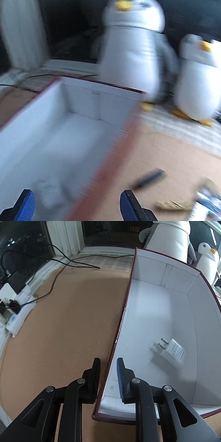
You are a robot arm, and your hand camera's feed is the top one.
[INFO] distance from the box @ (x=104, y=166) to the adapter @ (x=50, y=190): 14 cm
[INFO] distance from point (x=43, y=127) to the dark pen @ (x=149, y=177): 24 cm
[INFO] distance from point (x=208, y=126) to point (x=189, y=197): 22 cm
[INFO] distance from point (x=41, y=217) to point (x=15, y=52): 62 cm
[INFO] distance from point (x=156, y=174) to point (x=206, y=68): 25 cm
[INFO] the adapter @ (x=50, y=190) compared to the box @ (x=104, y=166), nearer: The box
